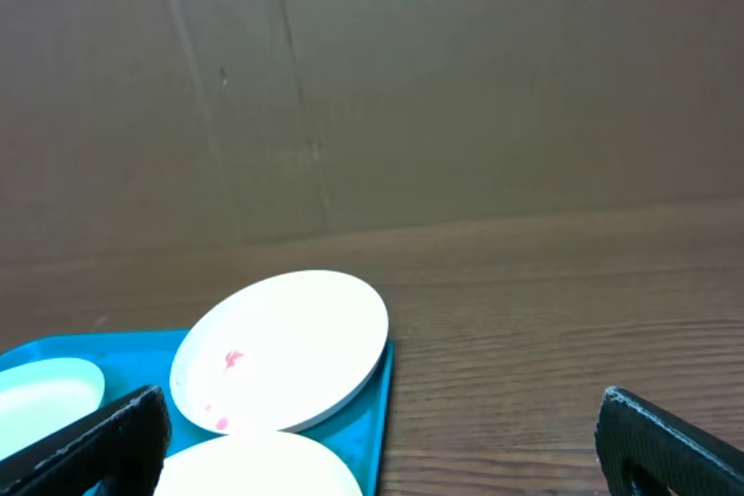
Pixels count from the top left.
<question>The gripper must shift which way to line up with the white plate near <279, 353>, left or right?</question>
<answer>Left, that's it.</answer>
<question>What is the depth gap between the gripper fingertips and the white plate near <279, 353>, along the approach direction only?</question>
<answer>Still 0.252 m.</answer>
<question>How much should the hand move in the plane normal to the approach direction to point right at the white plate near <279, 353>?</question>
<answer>It's 0.093 m to the left and 0.183 m down in the gripper's frame.</answer>
